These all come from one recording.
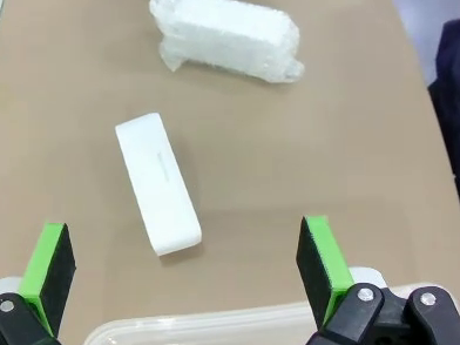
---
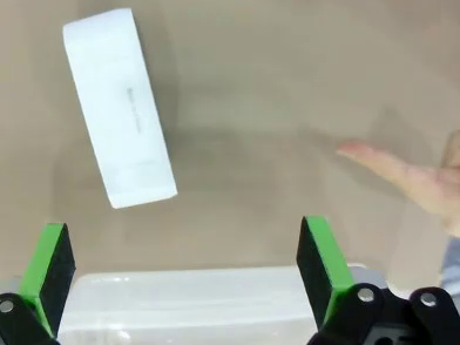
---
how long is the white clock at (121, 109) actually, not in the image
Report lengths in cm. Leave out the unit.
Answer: 13.1
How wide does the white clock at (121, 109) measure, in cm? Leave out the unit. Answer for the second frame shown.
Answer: 4.7
